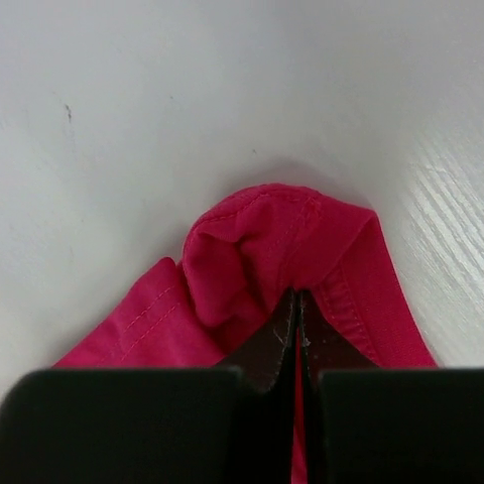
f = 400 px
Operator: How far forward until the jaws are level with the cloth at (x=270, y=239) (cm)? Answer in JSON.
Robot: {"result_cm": 1.2}
